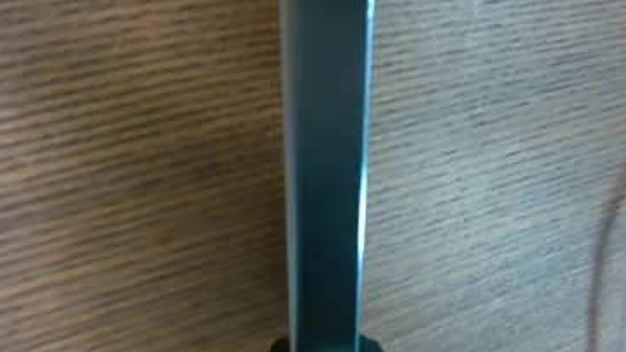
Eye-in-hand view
[INFO] the spot at (494,308) distance from lens: 18.1 cm
[INFO] est. distance the spot at (450,280) to the spot at (526,245): 3.0 cm
[INFO] closer: the spot at (233,225) or the spot at (450,280): the spot at (233,225)
[INFO] the spot at (233,225) → the spot at (245,125) length: 2.4 cm
[INFO] est. distance the spot at (549,173) to the spot at (494,308): 4.8 cm
[INFO] camera depth of the spot at (549,173): 16.5 cm
[INFO] farther target (the spot at (316,266), the spot at (245,125)): the spot at (245,125)
